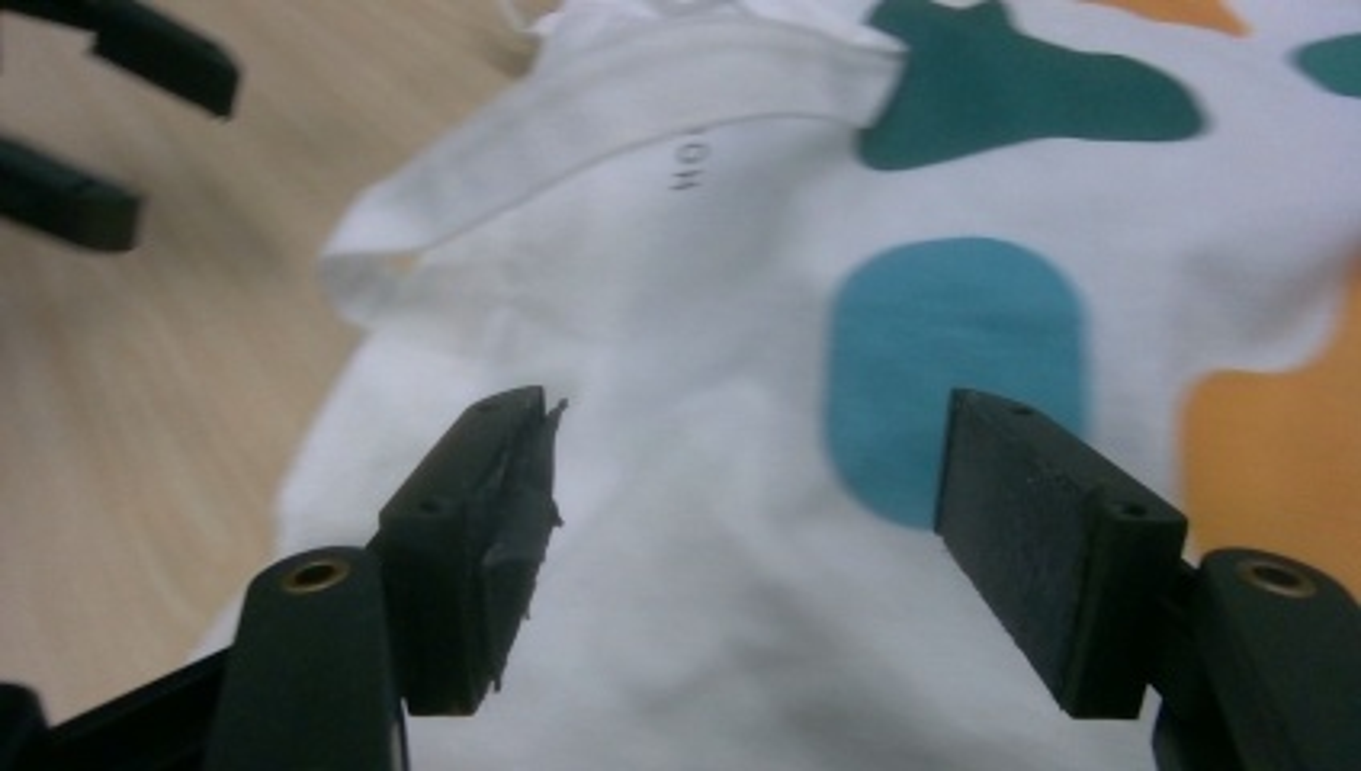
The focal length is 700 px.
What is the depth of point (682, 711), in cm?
14.7
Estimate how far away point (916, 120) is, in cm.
21.5
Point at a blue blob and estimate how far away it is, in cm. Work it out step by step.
Location: (954, 371)
Edge pixels: (826, 382), (1083, 382)
Span in pixels = 1083 - 826 = 257 px
Real span ≈ 6.1 cm
Distance from the camera = focal length · real span / span in pixels = 700 · 6.1 / 257 = 16.6 cm
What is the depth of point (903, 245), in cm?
19.1
